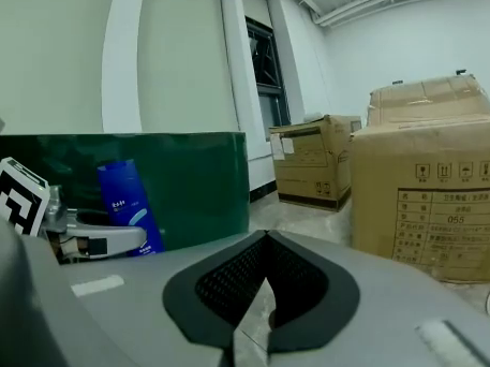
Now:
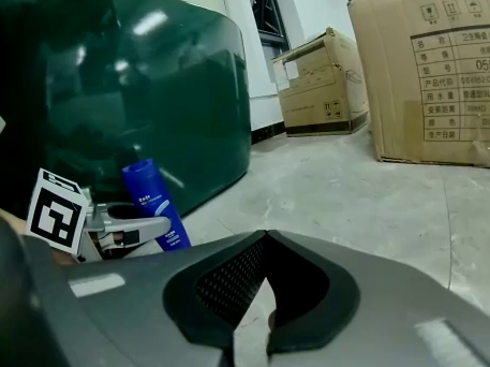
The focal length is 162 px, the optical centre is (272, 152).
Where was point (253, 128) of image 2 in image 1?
[249, 193]
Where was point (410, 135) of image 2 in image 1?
[381, 254]
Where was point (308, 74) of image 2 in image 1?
[303, 153]
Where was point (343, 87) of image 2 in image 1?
[334, 171]
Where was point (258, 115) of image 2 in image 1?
[253, 178]
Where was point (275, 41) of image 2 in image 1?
[272, 93]
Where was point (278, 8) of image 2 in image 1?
[277, 58]
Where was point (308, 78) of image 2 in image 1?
[302, 157]
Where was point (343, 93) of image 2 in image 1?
[334, 177]
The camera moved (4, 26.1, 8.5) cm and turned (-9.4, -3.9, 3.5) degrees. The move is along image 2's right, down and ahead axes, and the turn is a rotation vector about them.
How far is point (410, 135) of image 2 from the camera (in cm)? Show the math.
Same point in image 1: (381, 254)
Lens distortion: too large to triangulate
Depth ~ 31.9 cm
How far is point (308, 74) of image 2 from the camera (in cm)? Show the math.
Same point in image 1: (303, 153)
Lens distortion: too large to triangulate
Depth ~ 80.8 cm
